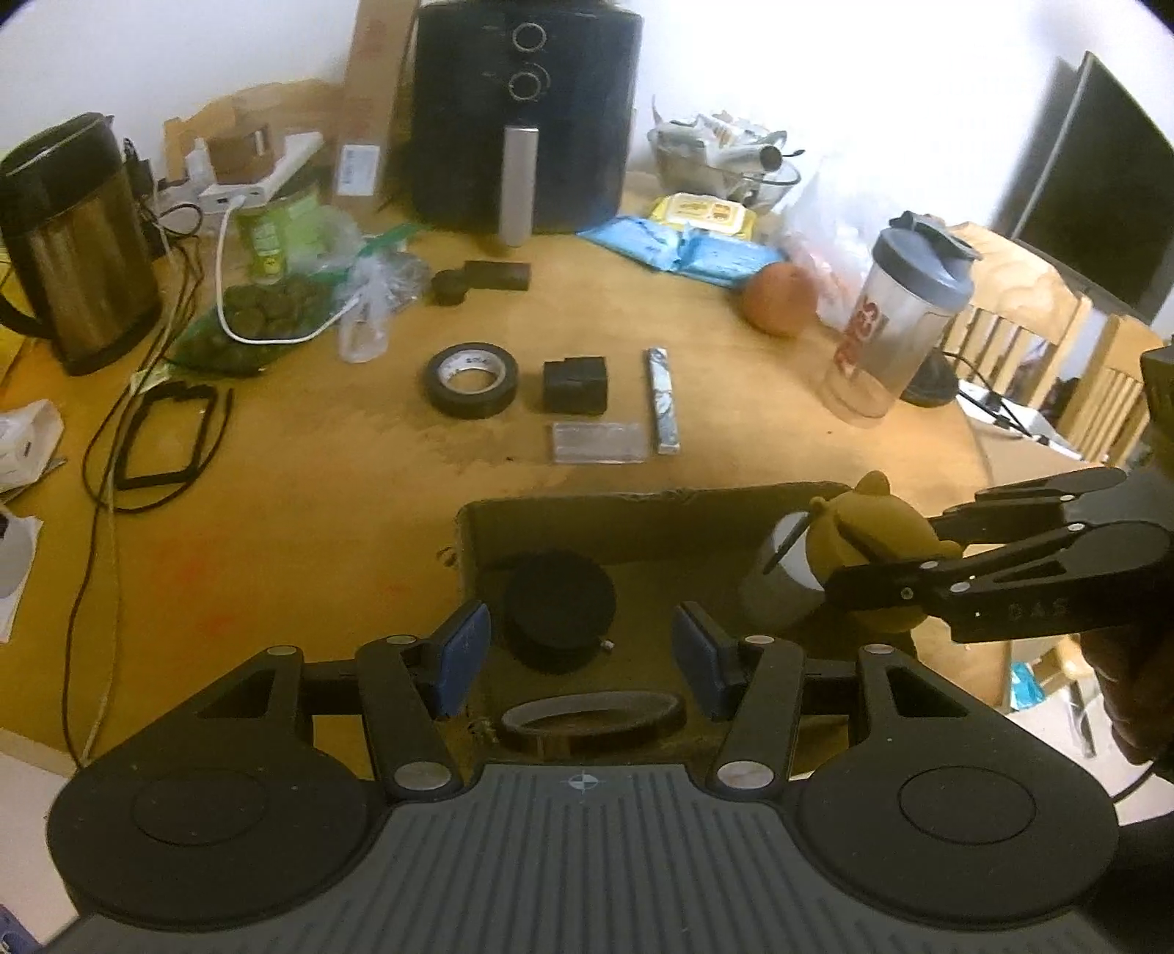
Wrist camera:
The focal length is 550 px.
Prompt: Does a push to the right in the image carry the black tape roll at (475, 356) away from or toward the orange ball at (780, 296)?
a. toward
b. away from
Response: a

Prompt: After swapping the positions of the orange ball at (780, 296) and the black tape roll at (475, 356) in an editor, which side of the black tape roll at (475, 356) is the orange ball at (780, 296) on, left or right?
a. left
b. right
Response: a

